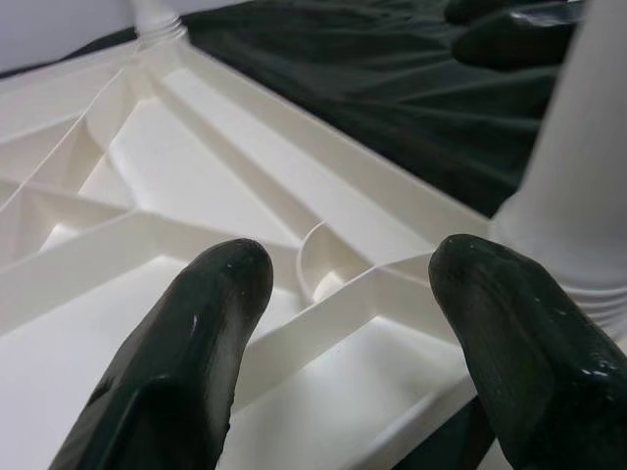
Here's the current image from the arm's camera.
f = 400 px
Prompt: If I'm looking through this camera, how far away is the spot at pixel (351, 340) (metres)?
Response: About 0.167 m

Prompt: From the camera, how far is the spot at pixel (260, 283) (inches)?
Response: About 3.7 in

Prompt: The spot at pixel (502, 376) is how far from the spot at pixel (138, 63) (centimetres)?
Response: About 43.5 cm

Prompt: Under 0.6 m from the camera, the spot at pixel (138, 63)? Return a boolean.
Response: True

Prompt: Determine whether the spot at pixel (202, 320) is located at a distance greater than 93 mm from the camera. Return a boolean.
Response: False

